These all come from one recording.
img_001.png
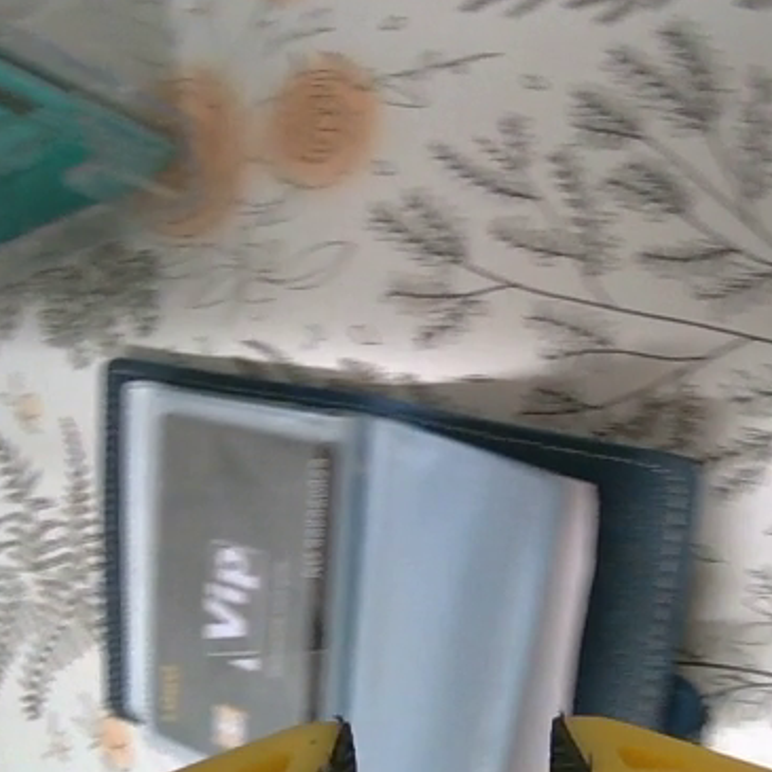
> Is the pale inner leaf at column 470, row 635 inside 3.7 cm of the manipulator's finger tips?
No.
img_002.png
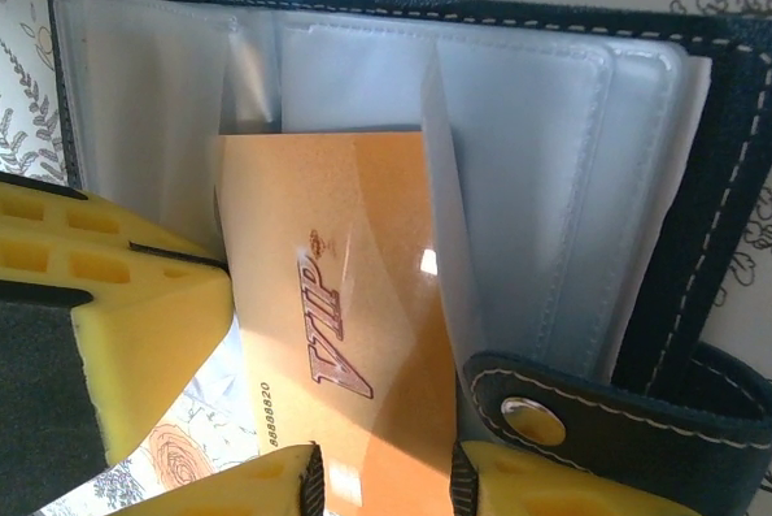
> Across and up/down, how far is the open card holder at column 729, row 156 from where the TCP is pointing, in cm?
right by 4, up by 6
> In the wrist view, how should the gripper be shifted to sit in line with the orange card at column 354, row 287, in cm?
left by 1, up by 3
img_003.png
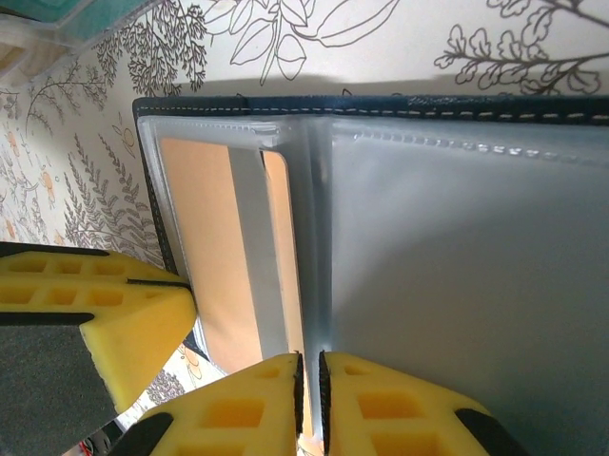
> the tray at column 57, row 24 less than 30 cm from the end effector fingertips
Yes.
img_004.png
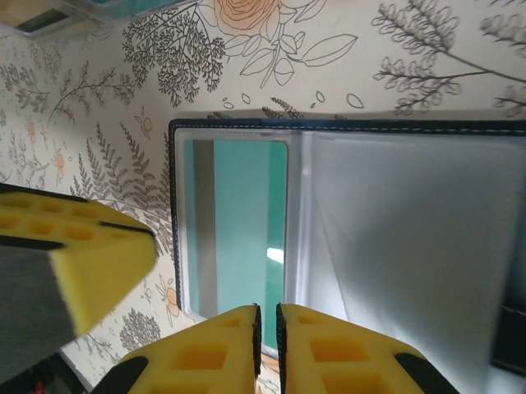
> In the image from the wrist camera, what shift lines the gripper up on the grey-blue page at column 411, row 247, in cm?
right by 4, up by 2
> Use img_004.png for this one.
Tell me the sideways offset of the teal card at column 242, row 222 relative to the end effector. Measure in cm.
left by 1
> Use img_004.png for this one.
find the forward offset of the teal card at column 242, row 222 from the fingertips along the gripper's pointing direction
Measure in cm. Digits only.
5
